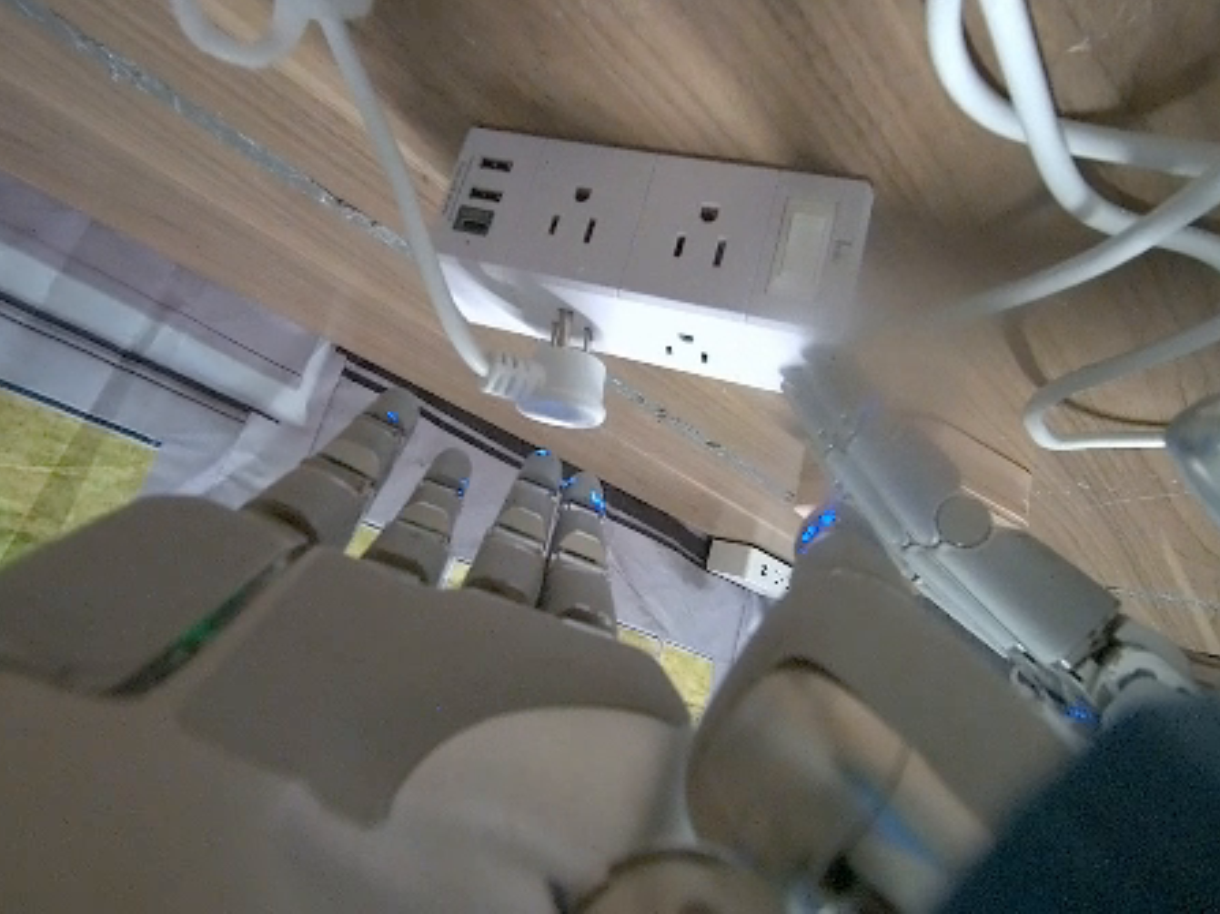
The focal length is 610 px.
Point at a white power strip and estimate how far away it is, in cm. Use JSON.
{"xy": [697, 255], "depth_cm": 19.5}
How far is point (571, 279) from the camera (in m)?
0.201
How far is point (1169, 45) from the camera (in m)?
0.133
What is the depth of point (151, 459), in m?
0.468
